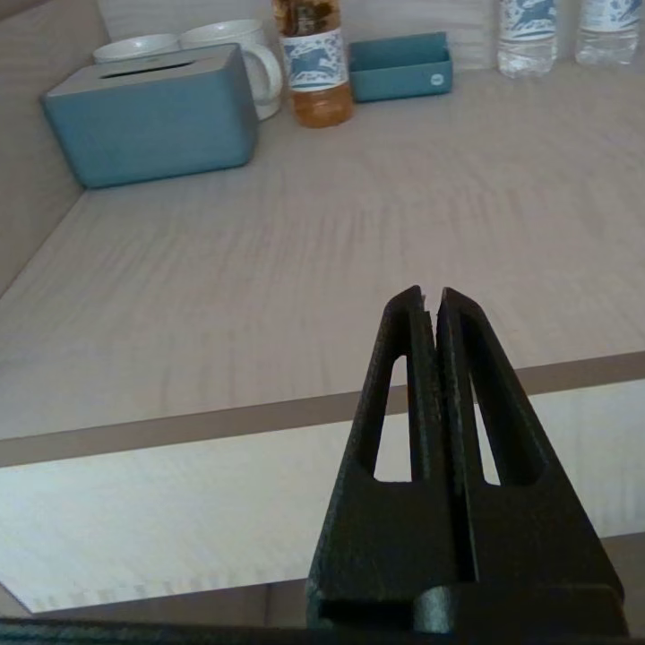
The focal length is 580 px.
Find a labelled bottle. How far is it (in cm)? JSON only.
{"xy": [327, 64], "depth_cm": 56.2}
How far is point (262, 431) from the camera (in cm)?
28.3
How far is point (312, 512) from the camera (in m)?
0.320
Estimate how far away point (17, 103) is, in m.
0.457
